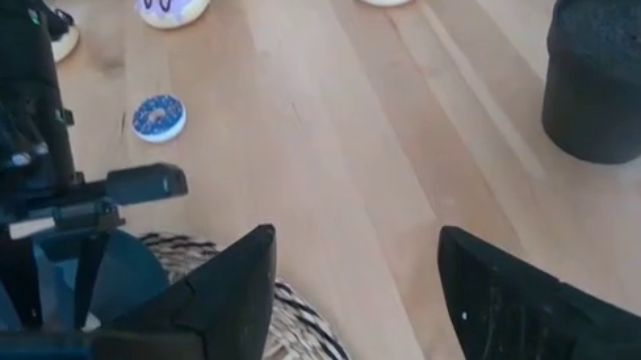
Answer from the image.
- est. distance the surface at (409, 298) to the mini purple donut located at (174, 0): 16.3 in
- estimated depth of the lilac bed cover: Lilac bed cover not visible
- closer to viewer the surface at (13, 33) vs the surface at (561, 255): The surface at (13, 33)
